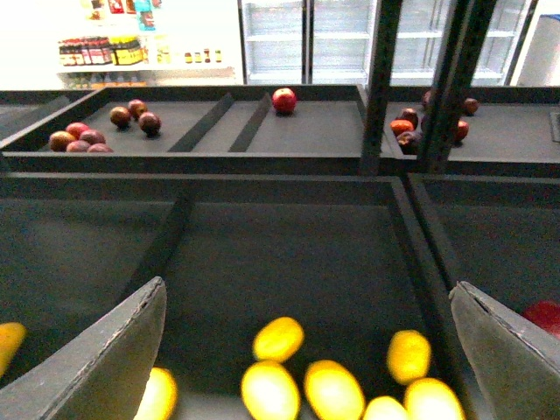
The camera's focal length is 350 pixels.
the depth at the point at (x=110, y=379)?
Roughly 7.3 cm
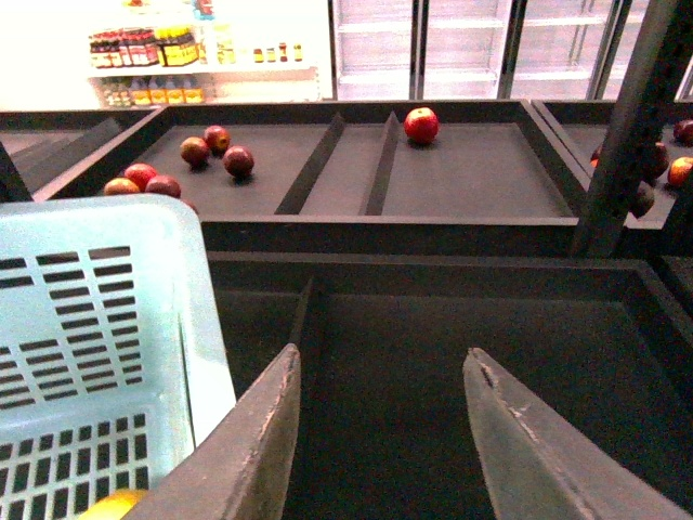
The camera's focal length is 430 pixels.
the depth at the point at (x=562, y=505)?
Roughly 6.1 cm
